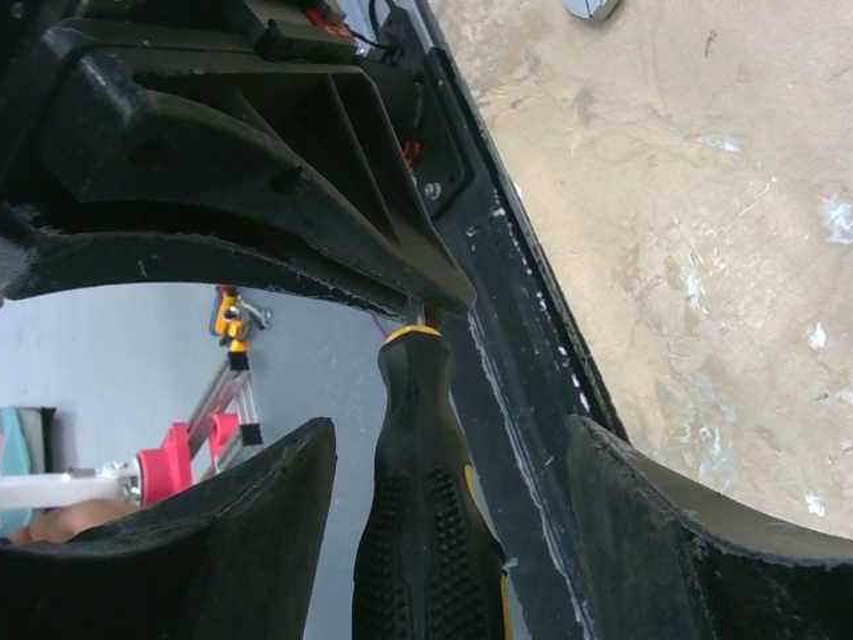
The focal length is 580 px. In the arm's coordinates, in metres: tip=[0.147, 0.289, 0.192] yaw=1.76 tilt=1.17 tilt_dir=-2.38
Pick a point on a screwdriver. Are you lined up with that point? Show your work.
Screwdriver: pixel (431, 579)
Going straight down, the gripper lands at: (448, 430)
Offset right in the image ≈ 0.032 m (measured in the arm's xy plane; from this camera angle, the point appears left of the landing spot)
Offset up in the image ≈ -0.022 m
Image right, in the arm's axes = (cos(yaw), sin(yaw)) = (cos(1.76), sin(1.76)) = (-0.188, 0.982)
Image up, in the arm's axes = (-sin(yaw), cos(yaw)) = (-0.982, -0.188)
Move = offset right × image right + offset up × image up = 0.032 × (-0.188, 0.982) + (-0.022) × (-0.982, -0.188) = (0.016, 0.036) m
Goal = tip + move = (0.147, 0.289) + (0.016, 0.036) = (0.163, 0.325) m
Distance to move = √(0.016² + 0.036²) = 0.039 m
Lined up (within 0.02 m)? 0.039 ≥ 0.02, so no
